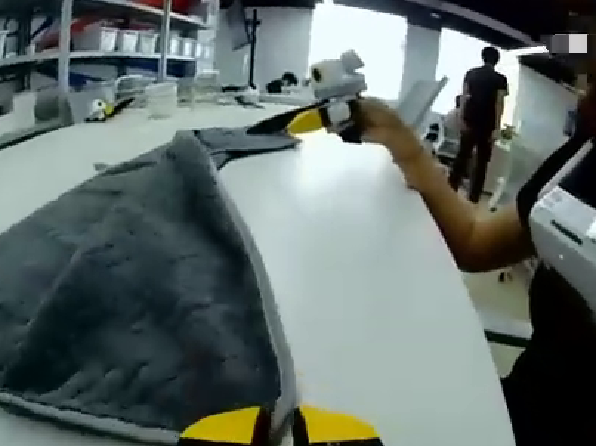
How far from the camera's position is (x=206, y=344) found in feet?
0.465

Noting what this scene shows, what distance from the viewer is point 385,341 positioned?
167 mm

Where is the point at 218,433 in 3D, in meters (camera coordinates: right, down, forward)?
(-0.024, 0.064, 0.078)

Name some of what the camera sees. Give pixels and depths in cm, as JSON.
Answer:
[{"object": "grey towel", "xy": [130, 287], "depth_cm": 17.2}, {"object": "white table", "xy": [389, 316], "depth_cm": 18.8}]

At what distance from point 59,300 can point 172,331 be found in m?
0.077

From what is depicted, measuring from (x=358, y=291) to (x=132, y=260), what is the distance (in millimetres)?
160

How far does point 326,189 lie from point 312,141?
0.355 meters

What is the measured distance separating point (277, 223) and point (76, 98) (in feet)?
8.158

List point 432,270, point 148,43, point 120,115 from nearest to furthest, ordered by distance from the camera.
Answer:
point 432,270 < point 120,115 < point 148,43

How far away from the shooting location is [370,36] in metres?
5.104

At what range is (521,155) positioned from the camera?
1.603m

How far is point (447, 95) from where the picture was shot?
515.0 centimetres

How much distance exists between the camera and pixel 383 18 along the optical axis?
490.9 cm

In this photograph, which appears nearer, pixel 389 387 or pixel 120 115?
pixel 389 387

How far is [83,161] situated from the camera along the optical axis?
46.4 centimetres

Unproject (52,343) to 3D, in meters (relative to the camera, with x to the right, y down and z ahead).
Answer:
(-0.130, 0.059, 0.119)

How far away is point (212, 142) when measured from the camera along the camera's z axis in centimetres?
56.0

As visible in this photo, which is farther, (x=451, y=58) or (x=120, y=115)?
(x=451, y=58)
